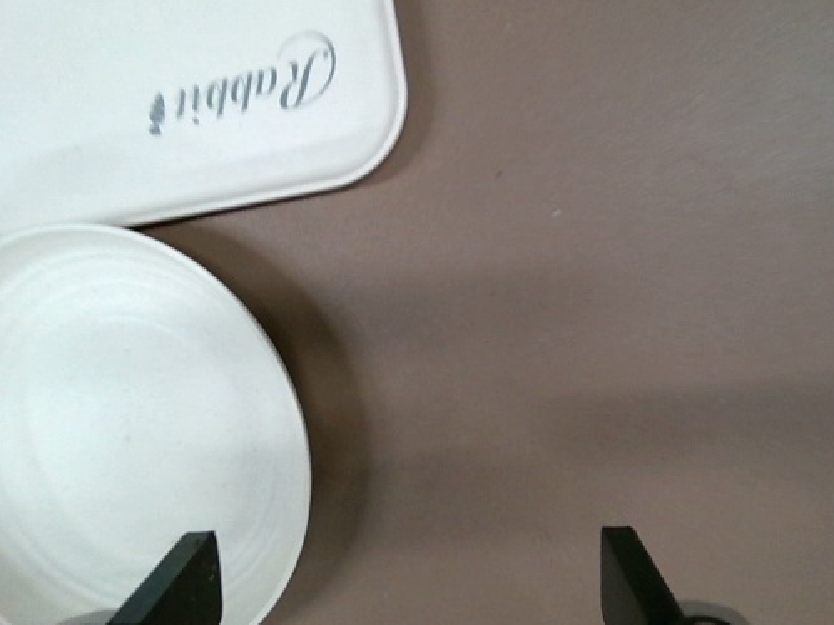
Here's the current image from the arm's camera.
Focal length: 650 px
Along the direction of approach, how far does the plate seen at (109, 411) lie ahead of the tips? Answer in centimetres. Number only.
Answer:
13.2
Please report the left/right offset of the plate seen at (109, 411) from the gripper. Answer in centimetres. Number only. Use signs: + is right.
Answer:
-14.5
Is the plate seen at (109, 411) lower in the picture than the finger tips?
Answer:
no
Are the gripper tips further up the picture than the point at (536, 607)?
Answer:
yes
